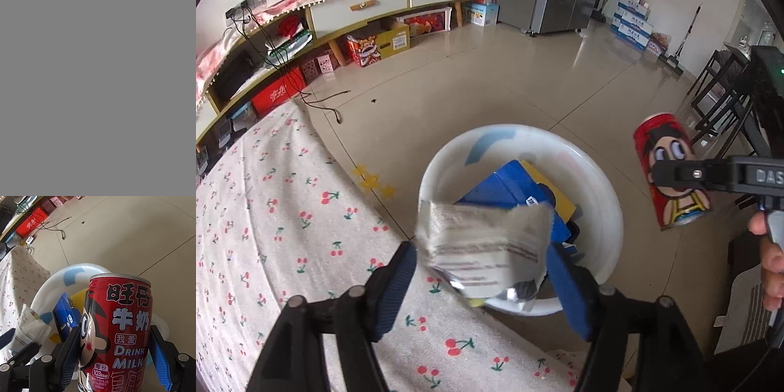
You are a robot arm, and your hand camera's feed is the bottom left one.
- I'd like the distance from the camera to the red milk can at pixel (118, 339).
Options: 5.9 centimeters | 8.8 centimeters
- 8.8 centimeters
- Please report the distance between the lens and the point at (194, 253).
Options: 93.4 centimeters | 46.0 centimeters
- 46.0 centimeters
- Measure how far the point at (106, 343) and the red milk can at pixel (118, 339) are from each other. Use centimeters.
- 0.7 centimeters
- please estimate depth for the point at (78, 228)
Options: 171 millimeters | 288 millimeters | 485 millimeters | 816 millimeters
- 816 millimeters
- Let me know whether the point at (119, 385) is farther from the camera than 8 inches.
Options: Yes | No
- No
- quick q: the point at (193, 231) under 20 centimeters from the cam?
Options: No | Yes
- No
